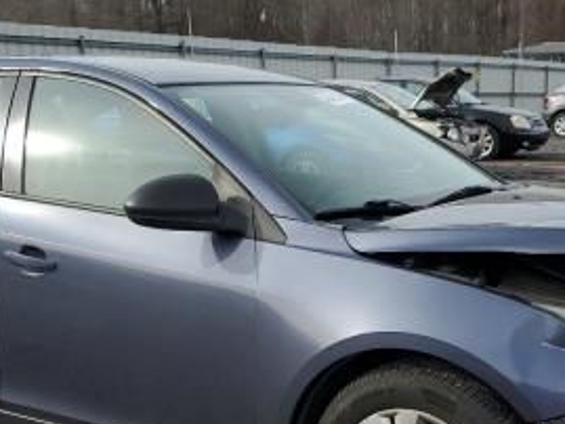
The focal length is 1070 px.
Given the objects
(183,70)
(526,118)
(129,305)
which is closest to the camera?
(129,305)

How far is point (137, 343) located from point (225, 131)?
2.55 ft

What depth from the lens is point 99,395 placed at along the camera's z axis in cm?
366

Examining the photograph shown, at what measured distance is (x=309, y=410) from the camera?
3268 mm

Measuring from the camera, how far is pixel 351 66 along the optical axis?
2959cm

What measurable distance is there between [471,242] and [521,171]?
16088 mm

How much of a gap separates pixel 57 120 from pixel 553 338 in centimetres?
200

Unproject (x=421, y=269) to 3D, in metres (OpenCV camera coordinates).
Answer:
(0.41, 0.17, 3.15)

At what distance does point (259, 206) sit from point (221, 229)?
5.6 inches

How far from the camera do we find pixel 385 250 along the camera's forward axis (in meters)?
3.20

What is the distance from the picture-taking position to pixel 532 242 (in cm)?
308

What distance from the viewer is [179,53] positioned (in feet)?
79.4

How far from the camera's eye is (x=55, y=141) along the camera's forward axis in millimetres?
3921

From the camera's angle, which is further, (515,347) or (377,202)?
(377,202)

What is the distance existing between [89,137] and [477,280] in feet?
5.07

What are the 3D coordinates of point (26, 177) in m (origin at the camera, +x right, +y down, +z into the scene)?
(-0.93, -0.12, 3.92)

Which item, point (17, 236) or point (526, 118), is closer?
point (17, 236)

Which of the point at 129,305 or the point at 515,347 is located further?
the point at 129,305

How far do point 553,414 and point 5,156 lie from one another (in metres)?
2.24

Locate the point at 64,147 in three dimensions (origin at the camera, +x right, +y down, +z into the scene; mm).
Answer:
(-787, -227, 3897)

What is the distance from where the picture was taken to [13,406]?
12.8ft

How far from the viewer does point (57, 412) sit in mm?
3787

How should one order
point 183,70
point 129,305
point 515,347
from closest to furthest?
point 515,347, point 129,305, point 183,70
